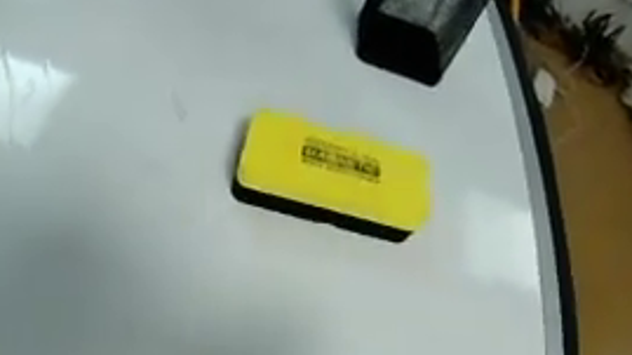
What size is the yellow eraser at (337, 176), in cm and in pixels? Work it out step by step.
Real span: about 11.0 cm
Edges: (243, 151), (429, 202)
Apparent span = sqrt((429 - 243)^2 + (202 - 151)^2) = 193 px
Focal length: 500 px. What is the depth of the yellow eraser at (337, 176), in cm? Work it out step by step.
Distance from the camera = focal length * real span / apparent span = 500 * 11.0 / 193 = 28.5 cm
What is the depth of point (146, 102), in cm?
30.0
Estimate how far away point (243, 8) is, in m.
0.371
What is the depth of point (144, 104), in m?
0.299
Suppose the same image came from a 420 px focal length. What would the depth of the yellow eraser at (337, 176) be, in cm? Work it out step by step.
Distance from the camera = focal length * real span / apparent span = 420 * 11.0 / 193 = 23.9 cm
